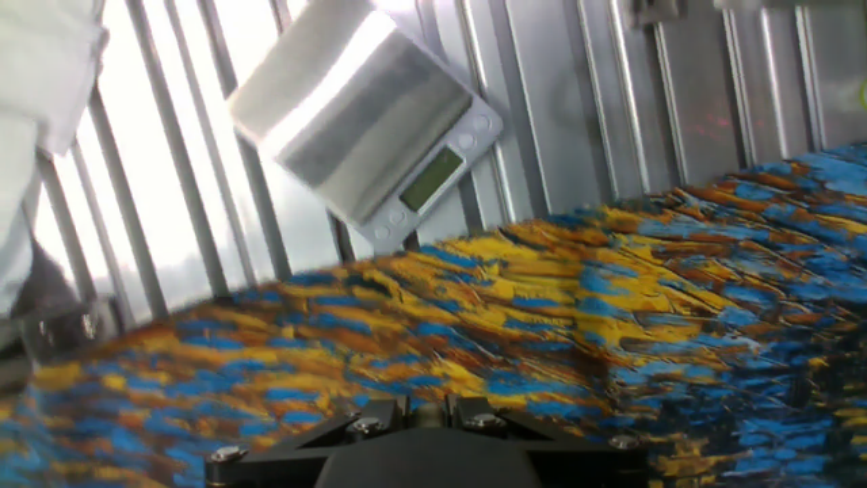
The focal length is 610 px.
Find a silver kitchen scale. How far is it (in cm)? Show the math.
Location: (354, 109)
Edges: (277, 43), (449, 190)
Apparent size = √((449 - 277)² + (190 - 43)²) = 226 px
True size ≈ 12.1 cm
Distance from the camera = focal length × true size / apparent size = 610 × 12.1 / 226 = 32.7 cm
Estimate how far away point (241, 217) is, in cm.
36.3
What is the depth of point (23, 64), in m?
0.346
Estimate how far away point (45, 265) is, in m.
0.371
